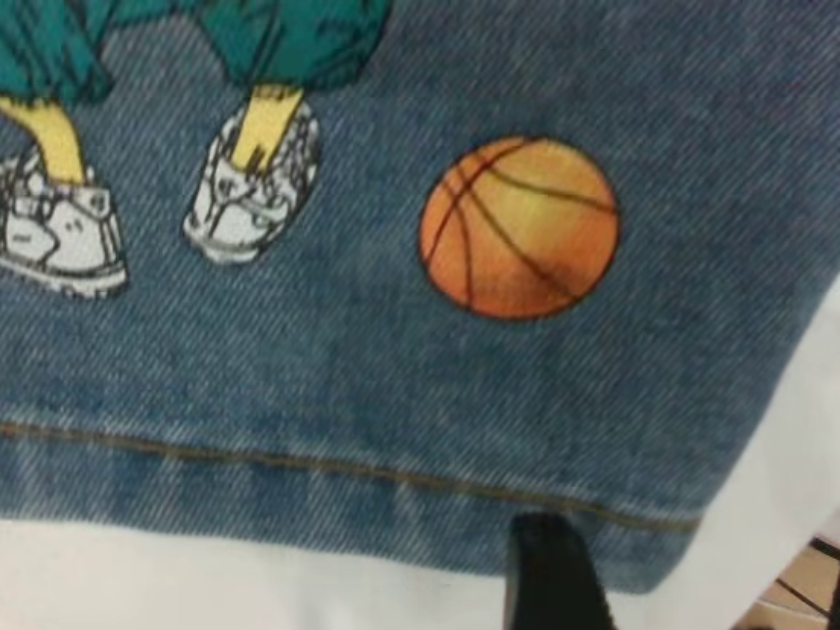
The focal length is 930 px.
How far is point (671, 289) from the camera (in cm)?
14.0
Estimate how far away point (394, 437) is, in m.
0.151
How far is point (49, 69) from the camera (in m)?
0.124
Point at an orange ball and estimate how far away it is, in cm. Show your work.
Location: (521, 229)
Endpoints: (420, 228), (618, 228)
Span in pixels = 618 - 420 = 198 px
Physical span ≈ 2.9 cm
Distance from the camera = focal length * physical span / span in pixels = 930 * 2.9 / 198 = 13.6 cm
